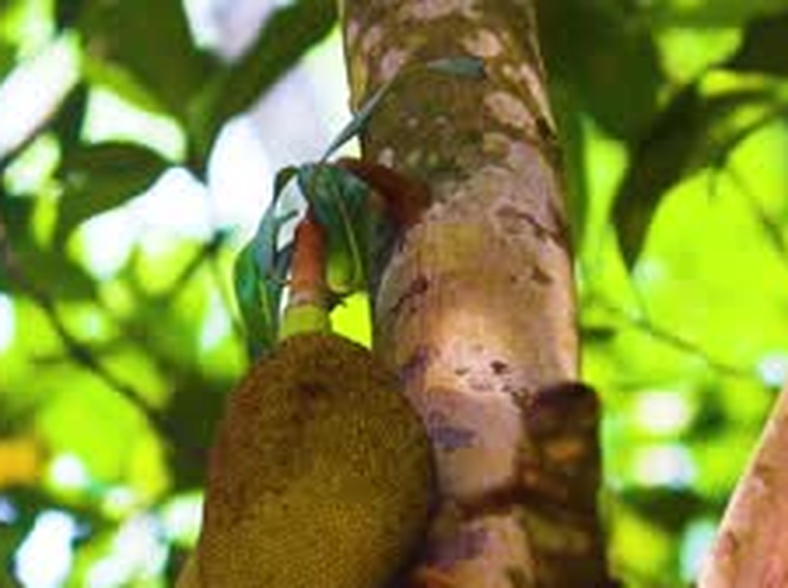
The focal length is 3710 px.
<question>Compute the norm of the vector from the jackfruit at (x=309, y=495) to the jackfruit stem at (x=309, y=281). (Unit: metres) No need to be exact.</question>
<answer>Roughly 0.2 m.</answer>
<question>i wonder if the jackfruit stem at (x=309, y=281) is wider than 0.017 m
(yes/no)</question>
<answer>yes</answer>
